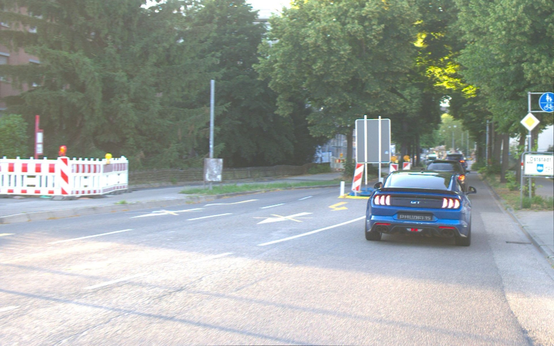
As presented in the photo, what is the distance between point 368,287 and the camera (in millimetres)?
11840

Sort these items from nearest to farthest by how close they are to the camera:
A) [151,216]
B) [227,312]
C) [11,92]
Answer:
1. [227,312]
2. [151,216]
3. [11,92]

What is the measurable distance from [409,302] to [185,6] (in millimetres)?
34124

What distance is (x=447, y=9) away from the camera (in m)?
62.2

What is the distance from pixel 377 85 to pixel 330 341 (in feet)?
148

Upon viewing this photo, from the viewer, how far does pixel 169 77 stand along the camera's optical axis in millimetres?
43465

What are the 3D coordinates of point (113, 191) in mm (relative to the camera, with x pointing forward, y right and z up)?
(29934, -4892, -650)

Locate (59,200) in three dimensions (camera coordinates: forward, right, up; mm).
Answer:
(25877, -5644, -808)

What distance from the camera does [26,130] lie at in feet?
127

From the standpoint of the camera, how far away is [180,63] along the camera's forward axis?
47071 mm

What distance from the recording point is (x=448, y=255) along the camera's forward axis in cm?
1656

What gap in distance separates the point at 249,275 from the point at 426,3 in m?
50.1

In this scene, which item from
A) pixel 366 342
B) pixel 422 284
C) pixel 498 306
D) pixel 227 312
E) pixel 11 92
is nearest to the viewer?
pixel 366 342

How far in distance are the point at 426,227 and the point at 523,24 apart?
1407cm

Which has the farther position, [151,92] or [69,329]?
[151,92]

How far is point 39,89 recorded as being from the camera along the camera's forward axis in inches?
1790

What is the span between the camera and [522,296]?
11.7m

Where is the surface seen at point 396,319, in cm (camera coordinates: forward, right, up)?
(958, 118, -145)

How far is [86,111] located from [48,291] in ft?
105

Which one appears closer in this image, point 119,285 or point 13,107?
point 119,285

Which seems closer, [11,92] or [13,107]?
[13,107]

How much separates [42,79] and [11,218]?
24362 mm

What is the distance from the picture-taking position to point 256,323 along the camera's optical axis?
9039 mm
